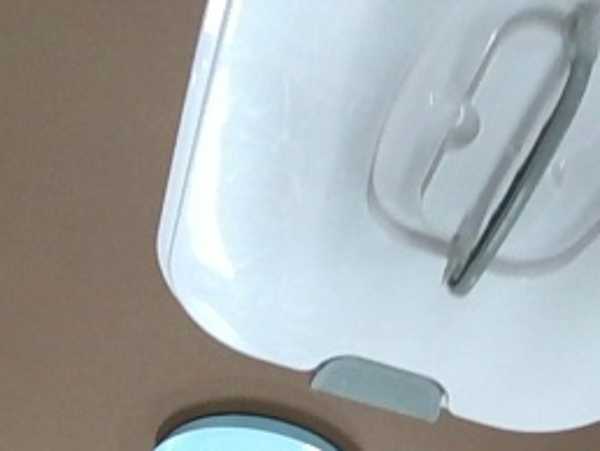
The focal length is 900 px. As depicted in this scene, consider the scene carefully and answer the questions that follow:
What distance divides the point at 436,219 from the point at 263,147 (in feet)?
0.24

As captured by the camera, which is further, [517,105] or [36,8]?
[36,8]

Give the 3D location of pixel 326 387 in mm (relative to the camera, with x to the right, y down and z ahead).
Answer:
(13, 78, 434)

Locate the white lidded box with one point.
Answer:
(591, 84)

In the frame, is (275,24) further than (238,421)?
No

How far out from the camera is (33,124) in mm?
560

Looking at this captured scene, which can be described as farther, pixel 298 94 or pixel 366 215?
pixel 366 215

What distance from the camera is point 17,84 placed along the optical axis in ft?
1.78

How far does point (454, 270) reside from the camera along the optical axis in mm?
351

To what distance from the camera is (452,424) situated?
0.69 meters

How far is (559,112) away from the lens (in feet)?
0.91

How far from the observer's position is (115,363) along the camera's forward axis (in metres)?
0.71

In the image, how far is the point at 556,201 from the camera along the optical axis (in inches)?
13.57

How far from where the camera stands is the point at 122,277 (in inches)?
25.22

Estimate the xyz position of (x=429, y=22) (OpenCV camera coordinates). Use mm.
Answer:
(44, -69, 305)

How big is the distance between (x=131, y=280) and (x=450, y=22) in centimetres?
39.1

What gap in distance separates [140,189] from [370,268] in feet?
0.79

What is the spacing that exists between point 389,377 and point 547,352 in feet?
0.25
